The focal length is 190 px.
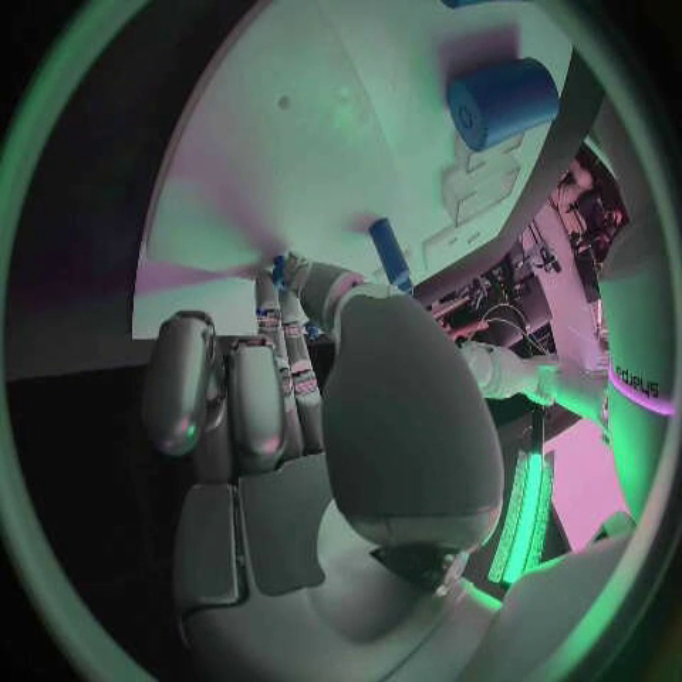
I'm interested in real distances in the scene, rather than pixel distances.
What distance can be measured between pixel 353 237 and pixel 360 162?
0.059 meters

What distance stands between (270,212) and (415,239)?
6.30 inches

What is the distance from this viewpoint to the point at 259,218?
90 millimetres

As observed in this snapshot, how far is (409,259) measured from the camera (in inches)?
8.73

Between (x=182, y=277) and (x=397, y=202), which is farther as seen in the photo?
(x=397, y=202)

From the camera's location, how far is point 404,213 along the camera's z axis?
142mm

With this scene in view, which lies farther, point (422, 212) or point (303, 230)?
point (422, 212)

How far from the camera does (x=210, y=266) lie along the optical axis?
10.1 centimetres

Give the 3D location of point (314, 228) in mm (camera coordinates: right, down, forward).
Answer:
(-15, -58, 116)

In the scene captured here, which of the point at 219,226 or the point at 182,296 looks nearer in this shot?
the point at 219,226

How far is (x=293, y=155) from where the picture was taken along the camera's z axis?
0.069 metres

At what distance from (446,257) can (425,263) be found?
0.055 metres

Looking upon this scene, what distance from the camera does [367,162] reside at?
8.7cm

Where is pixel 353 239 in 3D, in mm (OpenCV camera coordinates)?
(13, -64, 145)

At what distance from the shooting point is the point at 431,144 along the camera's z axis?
3.40 inches

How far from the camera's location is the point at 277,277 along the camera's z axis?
12.0 cm

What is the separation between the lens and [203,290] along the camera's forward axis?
0.117 metres

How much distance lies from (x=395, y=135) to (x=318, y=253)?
8.6 centimetres

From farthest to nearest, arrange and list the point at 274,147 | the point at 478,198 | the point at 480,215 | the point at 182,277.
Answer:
1. the point at 480,215
2. the point at 478,198
3. the point at 182,277
4. the point at 274,147

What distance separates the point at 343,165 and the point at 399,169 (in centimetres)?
4.3

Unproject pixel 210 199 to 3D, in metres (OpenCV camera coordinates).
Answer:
(-0.057, -0.050, 0.066)

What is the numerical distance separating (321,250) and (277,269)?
0.040m

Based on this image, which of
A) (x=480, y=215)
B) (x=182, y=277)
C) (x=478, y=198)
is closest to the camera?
(x=182, y=277)
